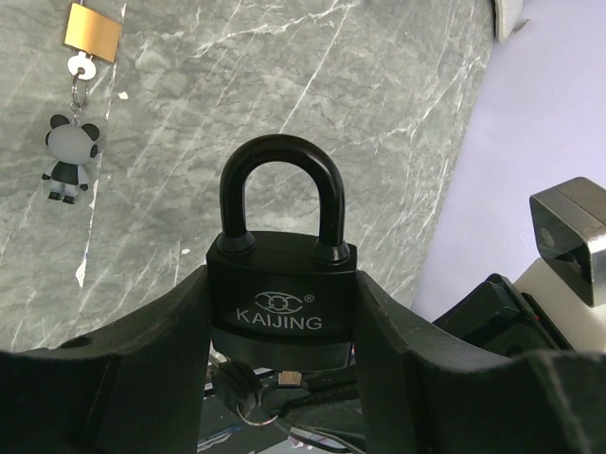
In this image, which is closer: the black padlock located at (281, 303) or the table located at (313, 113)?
The black padlock.
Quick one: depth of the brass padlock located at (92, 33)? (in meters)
About 0.236 m.
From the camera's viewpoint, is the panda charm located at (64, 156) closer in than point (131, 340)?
Nope.
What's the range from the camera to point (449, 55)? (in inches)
About 22.1 in.
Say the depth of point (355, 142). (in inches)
About 18.4 in.
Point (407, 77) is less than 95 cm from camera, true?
Yep.
